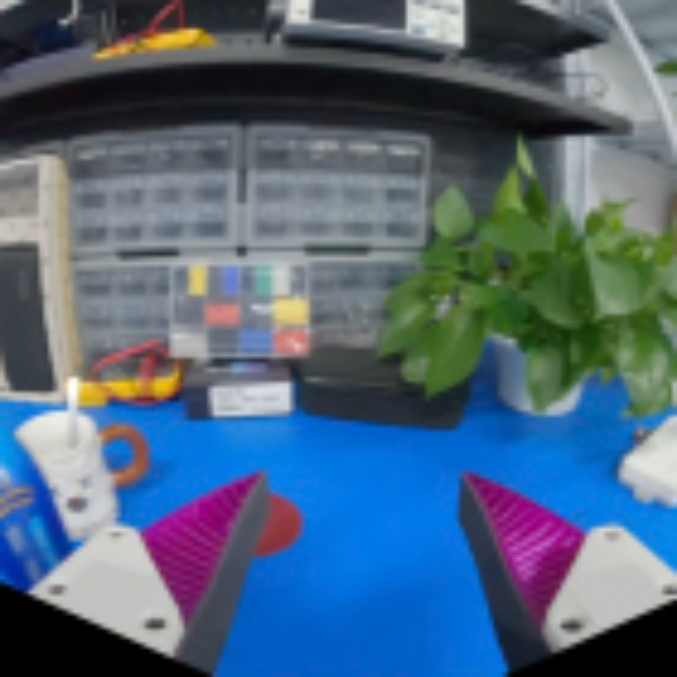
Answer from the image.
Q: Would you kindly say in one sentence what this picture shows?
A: It shows a two-fingered gripper over a workbench with a mug, a potted plant and storage organisers at the back.
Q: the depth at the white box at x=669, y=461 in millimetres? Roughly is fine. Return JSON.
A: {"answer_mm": 346}
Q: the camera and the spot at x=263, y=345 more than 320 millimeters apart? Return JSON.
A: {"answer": true}
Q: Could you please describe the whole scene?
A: A gripper with two fingers reaches over a work surface holding a mug, a leafy potted plant and some boxes. Behind them are clear-fronted storage organisers and a board of coloured squares. A dark shelf above holds some equipment.
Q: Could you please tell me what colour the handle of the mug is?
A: Brown
